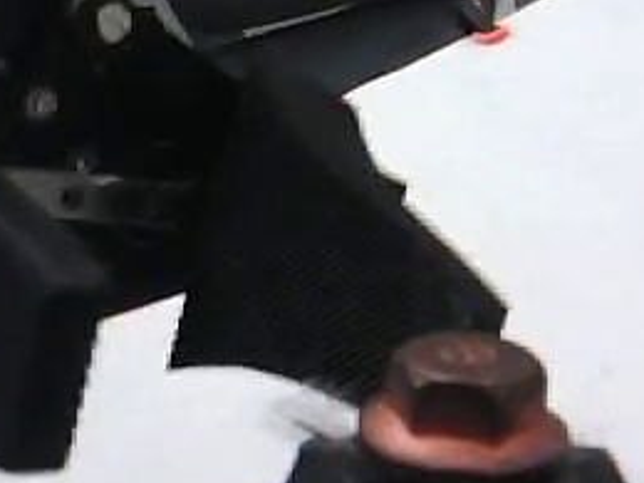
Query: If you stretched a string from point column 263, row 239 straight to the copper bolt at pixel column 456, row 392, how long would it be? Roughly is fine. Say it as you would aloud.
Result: Twelve centimetres.
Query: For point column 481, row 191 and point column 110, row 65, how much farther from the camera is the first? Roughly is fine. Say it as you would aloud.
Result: Thirty-seven centimetres.
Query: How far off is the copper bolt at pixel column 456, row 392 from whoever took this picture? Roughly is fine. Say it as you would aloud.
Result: Eleven centimetres.
